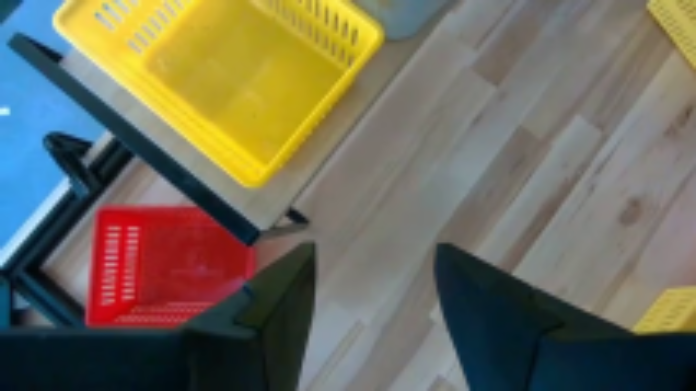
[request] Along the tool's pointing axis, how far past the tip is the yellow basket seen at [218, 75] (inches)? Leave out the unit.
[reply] 6.4
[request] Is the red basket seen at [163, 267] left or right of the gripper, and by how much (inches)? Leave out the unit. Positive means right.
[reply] -8.4
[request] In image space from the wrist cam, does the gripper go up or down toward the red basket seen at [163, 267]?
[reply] down
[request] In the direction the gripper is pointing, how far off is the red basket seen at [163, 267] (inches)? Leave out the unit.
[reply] 9.2
